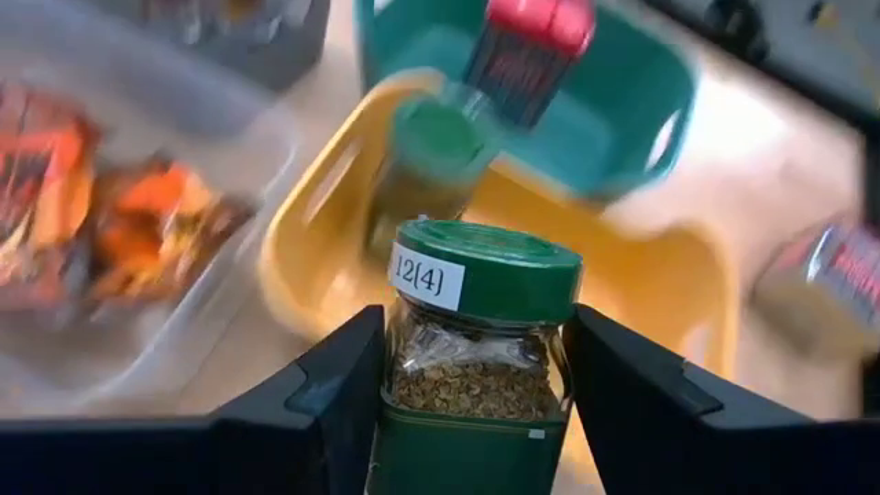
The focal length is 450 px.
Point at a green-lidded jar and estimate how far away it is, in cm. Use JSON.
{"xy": [484, 279], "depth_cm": 8.3}
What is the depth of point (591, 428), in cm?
9.1
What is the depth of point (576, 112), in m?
0.347
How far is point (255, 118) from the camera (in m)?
0.288
